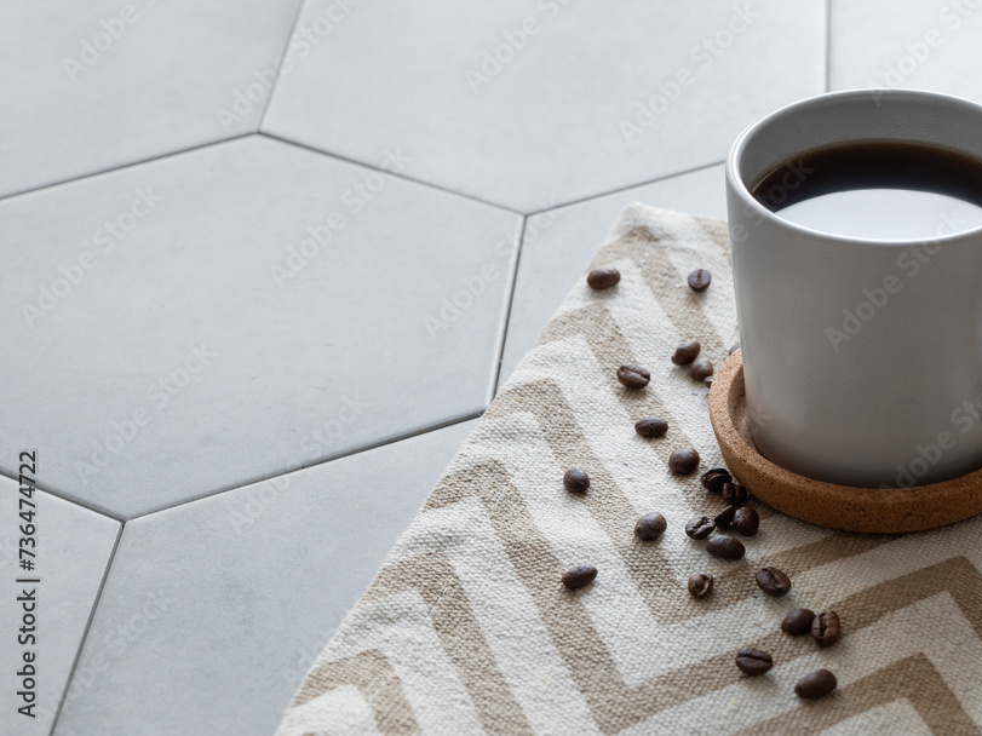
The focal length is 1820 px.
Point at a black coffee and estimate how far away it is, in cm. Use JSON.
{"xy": [888, 191], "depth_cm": 49.0}
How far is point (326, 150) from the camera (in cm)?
72.0
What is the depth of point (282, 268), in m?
0.65
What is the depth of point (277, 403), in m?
0.58
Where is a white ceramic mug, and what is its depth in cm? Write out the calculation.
Position in the image: (897, 308)
Edges: (861, 93), (926, 482)
Size in pixels = sqrt((926 - 861)**2 + (482 - 93)**2) = 394 px
Real size ~ 10.2 cm
Distance from the camera = focal length * real size / size in pixels = 1820 * 10.2 / 394 = 47.1 cm
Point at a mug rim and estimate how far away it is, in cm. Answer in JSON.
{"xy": [903, 97], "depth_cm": 49.1}
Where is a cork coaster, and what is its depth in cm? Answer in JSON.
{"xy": [862, 499], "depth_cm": 48.5}
